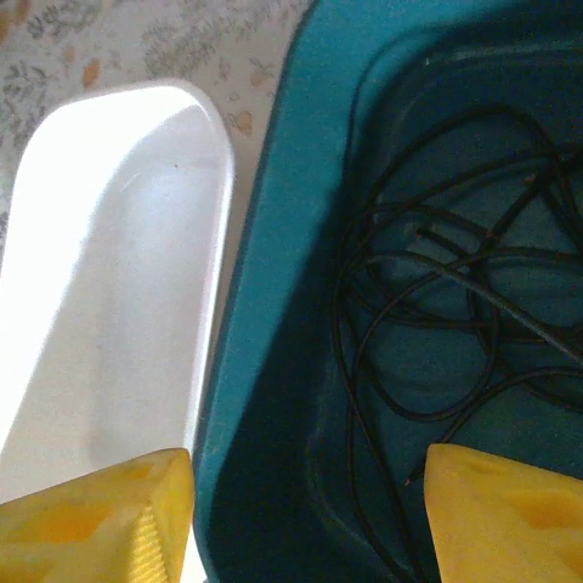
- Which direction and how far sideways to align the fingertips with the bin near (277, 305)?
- 1.1 cm left
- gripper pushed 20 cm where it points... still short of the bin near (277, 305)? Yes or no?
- No
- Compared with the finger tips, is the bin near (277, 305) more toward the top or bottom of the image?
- Top
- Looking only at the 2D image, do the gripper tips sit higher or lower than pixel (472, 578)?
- Higher
